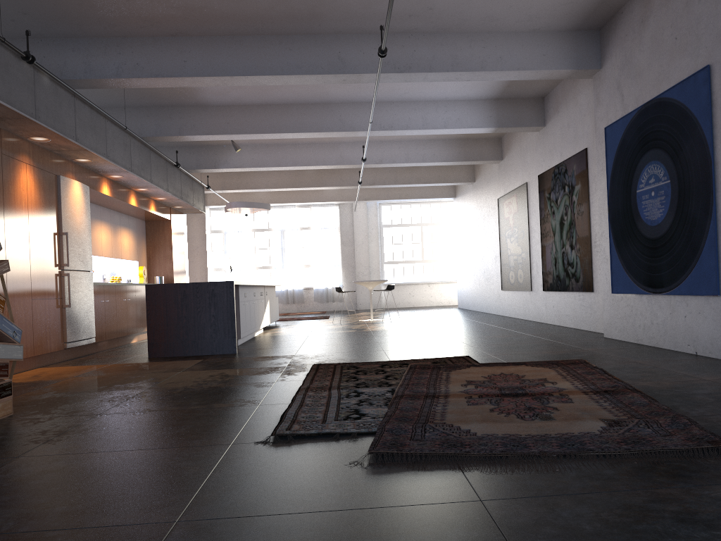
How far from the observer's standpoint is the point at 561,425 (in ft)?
10.7

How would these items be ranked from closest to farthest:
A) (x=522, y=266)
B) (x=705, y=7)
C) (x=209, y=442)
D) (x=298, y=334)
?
(x=209, y=442)
(x=705, y=7)
(x=298, y=334)
(x=522, y=266)

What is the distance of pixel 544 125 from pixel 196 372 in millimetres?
7495

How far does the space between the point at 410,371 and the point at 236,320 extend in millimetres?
4459

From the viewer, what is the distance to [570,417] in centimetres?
345

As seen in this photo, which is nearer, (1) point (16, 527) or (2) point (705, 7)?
(1) point (16, 527)

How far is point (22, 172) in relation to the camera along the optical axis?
23.8ft

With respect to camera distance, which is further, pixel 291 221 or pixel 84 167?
pixel 291 221

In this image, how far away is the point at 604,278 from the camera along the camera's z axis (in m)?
8.19

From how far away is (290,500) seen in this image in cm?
239

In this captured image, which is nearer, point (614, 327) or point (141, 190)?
point (614, 327)

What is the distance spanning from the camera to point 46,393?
214 inches

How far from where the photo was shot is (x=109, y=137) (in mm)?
8742

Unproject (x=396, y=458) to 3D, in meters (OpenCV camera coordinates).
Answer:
(0.05, 0.80, 2.87)

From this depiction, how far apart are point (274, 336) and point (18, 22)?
5957 millimetres

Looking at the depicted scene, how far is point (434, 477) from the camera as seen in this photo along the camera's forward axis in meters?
2.60

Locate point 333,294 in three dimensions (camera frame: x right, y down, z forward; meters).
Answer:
(-1.88, 0.35, 21.90)

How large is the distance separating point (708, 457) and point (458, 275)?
17068 mm

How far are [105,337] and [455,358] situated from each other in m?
5.88

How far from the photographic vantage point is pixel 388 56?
25.7 feet

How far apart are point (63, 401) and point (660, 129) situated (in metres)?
6.26

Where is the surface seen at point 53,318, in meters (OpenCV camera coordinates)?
(-4.21, 0.43, 7.87)

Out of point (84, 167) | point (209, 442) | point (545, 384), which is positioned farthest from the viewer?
point (84, 167)
